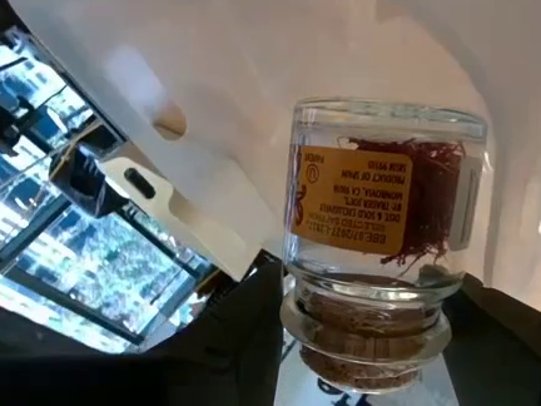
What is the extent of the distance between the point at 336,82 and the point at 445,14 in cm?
6.7

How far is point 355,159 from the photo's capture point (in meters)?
0.069

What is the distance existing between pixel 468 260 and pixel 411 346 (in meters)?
0.179

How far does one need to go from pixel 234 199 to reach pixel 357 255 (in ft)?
1.167

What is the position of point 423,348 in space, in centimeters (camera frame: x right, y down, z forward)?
(3.0, 2.9, 7.6)

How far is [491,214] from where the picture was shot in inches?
7.22

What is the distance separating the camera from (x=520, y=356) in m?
0.061

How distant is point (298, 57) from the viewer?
0.192 meters

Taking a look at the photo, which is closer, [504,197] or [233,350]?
[233,350]

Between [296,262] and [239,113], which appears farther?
[239,113]

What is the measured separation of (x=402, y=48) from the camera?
14.7 centimetres

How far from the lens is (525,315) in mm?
70

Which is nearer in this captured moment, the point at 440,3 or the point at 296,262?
the point at 296,262

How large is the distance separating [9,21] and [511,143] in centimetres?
52.0

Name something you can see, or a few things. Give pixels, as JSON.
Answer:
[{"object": "small clear glass spice jar", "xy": [385, 223]}]

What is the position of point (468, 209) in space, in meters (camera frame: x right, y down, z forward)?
(0.038, 0.001, 0.073)

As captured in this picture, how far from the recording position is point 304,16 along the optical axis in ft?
0.554

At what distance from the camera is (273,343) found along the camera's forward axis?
0.086 meters
